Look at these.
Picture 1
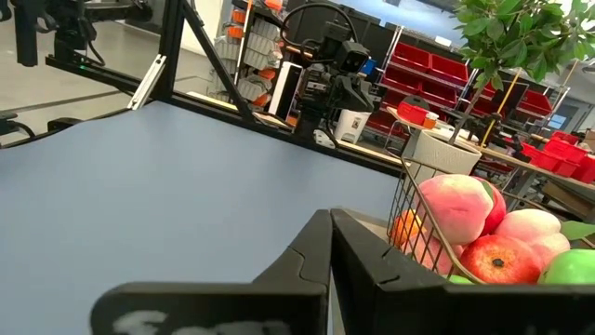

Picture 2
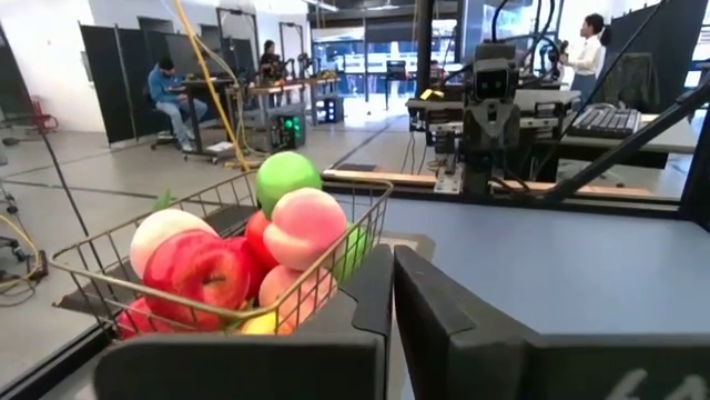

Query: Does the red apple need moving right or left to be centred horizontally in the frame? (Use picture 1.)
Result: left
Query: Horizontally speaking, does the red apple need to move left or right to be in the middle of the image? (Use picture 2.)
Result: right
